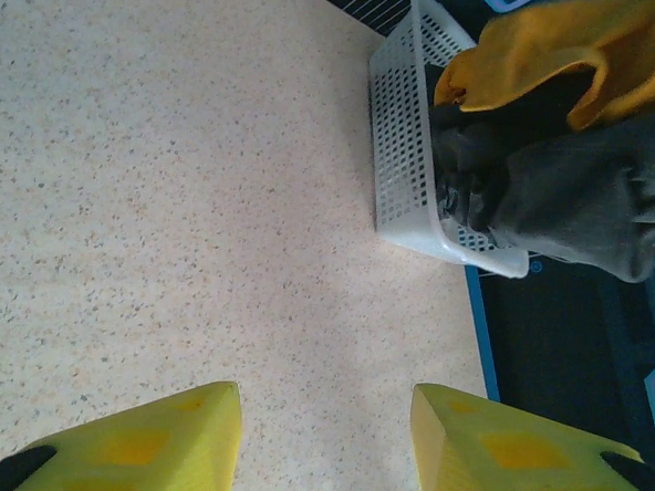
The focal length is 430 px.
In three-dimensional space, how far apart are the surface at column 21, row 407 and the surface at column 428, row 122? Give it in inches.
It's about 17.4 in.
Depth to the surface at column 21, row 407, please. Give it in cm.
Close to 24.9 cm.
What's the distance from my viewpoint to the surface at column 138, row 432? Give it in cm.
Maybe 7.0 cm.
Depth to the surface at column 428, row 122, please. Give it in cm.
Approximately 48.1 cm.
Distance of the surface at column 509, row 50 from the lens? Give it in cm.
Around 38.6 cm.
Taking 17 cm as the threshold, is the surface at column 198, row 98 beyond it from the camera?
Yes
